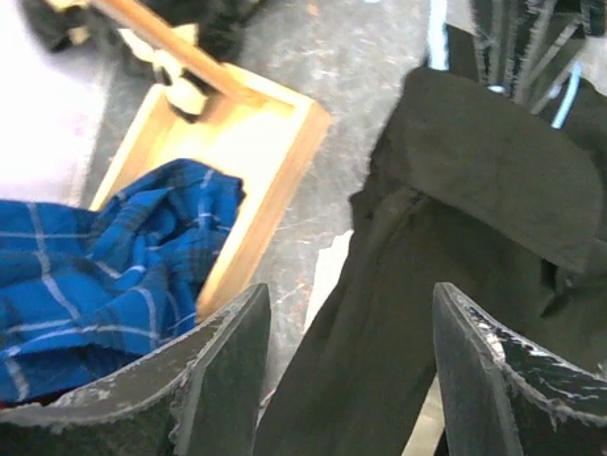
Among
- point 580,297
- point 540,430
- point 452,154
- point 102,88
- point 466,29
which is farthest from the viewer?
point 102,88

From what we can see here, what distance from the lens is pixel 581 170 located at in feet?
0.65

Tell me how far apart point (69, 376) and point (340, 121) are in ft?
1.27

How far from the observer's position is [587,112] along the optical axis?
41.4cm

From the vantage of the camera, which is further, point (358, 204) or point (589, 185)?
point (358, 204)

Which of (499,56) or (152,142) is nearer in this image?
(499,56)

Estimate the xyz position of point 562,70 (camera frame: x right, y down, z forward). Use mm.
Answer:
(136, -82, 254)

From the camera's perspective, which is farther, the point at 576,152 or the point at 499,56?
the point at 499,56

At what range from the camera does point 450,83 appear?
178 millimetres

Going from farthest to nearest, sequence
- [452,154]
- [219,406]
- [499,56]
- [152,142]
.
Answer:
[152,142], [499,56], [452,154], [219,406]

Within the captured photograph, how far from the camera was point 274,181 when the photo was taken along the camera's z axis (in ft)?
1.90

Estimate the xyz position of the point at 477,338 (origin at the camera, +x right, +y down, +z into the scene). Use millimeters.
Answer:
(33, 21, 94)

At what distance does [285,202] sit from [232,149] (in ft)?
0.37

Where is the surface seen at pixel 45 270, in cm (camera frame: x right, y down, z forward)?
(-20.3, 3.4, 42.7)

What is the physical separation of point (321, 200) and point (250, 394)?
0.48m

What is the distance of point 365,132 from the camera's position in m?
0.58

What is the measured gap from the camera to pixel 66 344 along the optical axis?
0.33 metres

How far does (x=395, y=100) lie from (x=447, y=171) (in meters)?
0.41

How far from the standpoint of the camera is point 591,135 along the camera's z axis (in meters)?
0.41

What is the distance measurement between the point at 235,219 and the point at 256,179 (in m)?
0.06

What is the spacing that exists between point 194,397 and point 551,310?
375 mm

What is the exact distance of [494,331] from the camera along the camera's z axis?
9.7 cm

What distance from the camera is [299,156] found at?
59.5cm
